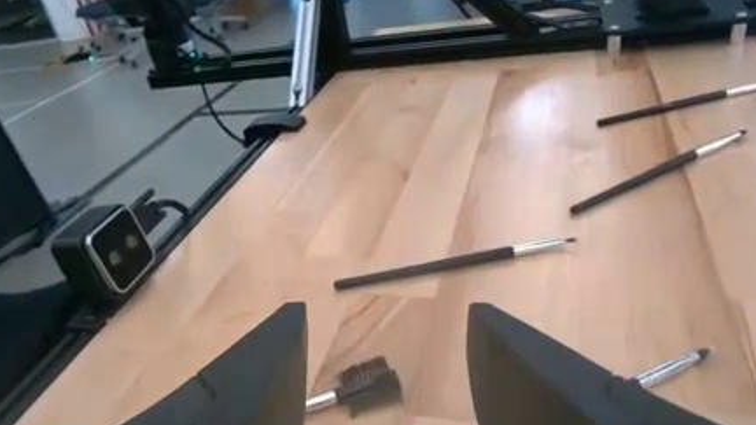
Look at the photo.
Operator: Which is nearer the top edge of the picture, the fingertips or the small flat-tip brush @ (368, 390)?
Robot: the fingertips
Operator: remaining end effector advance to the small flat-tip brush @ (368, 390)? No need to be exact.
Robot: approx. 13 cm
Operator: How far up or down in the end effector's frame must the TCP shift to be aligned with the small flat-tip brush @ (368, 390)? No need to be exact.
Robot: down by 11 cm
